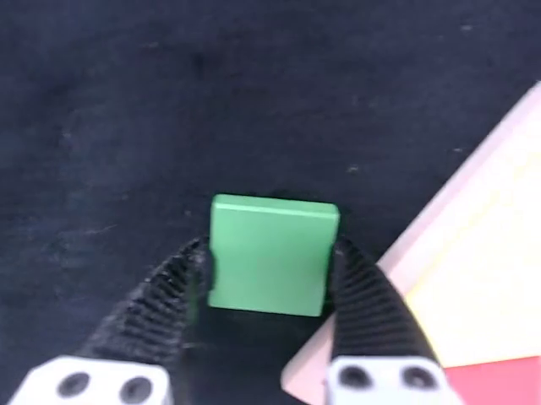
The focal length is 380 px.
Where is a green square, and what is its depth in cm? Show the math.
Pixel: (271, 244)
Edge pixels: (211, 250), (328, 260)
Span in the image = sqrt((328 - 211)^2 + (260 - 250)^2) = 117 px
True span ≈ 3.5 cm
Distance from the camera = focal length * true span / span in the image = 380 * 3.5 / 117 = 11.4 cm
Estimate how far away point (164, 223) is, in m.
0.124
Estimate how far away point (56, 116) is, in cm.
11.3
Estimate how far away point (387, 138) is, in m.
0.110
